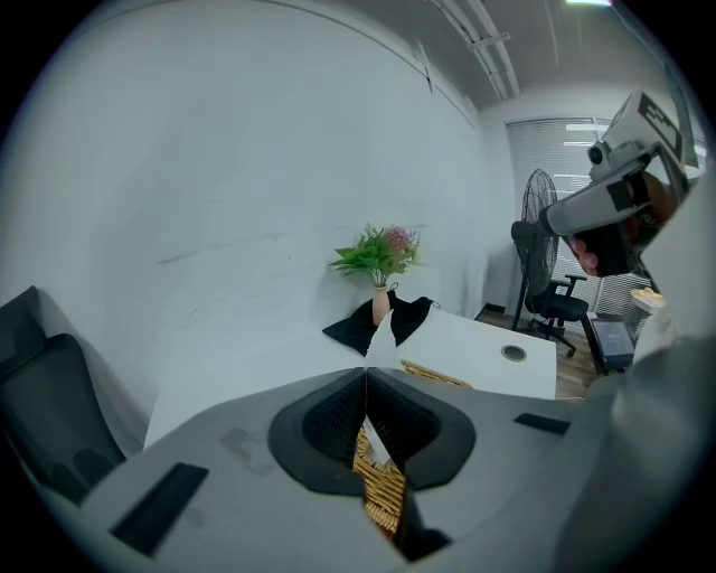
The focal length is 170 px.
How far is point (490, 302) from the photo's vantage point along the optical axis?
1.973 m

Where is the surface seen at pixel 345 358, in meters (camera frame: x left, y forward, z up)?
(0.037, 0.401, -0.181)

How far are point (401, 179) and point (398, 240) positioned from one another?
0.379 meters

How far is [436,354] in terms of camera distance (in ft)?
1.251

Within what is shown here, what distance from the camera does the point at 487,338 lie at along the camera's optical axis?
0.394m

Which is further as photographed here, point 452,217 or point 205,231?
point 452,217

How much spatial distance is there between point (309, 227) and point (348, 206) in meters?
0.156

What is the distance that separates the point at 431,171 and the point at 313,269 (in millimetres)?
831

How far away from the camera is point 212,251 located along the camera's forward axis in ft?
1.036

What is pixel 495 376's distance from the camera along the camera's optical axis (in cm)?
27.6

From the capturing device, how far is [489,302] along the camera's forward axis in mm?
1979

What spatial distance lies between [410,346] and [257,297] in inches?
16.53

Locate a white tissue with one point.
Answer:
(384, 340)

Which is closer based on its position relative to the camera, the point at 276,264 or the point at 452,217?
the point at 276,264

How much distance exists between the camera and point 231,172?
303 mm

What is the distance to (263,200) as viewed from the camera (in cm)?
36.7

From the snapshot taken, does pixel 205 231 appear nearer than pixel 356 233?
Yes

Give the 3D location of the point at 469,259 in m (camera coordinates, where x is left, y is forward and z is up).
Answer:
(-0.925, 1.282, 0.230)
